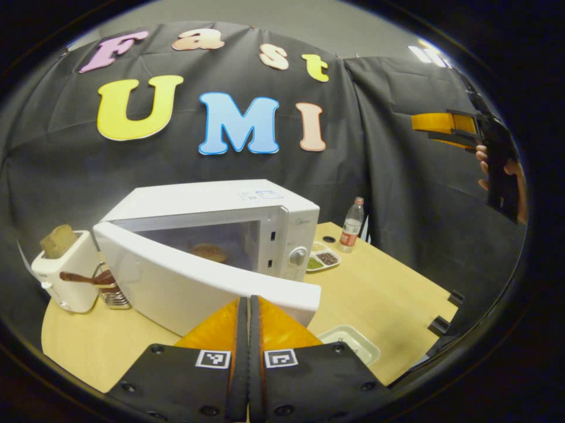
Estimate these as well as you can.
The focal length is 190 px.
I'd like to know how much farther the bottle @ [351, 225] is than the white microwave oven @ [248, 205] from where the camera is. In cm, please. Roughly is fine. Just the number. 30
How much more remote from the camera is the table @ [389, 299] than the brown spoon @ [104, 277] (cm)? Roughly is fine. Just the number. 18
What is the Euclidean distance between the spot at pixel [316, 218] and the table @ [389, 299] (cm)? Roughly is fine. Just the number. 38
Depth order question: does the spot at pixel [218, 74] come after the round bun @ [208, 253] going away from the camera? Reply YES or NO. YES
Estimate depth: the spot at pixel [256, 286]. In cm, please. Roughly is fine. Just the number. 15
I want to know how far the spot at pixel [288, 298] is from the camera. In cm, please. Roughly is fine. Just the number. 14
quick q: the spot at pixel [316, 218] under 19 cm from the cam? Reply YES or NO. NO
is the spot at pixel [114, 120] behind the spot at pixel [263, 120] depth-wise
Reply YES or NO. NO
